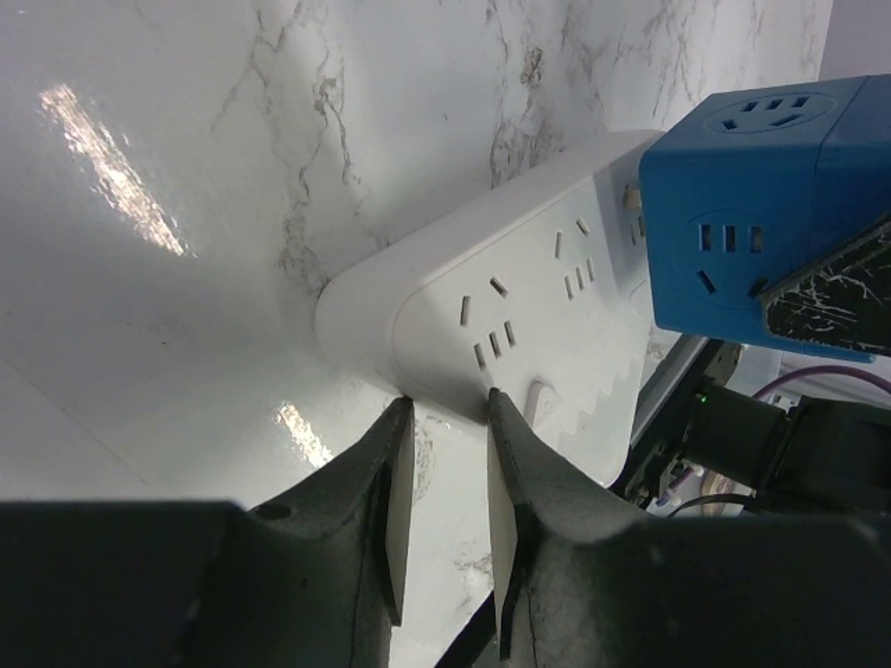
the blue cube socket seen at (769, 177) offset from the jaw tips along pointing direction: 1.2 inches
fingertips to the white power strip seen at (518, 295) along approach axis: 1.0 inches
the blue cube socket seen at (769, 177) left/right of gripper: Right
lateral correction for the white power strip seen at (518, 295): Right
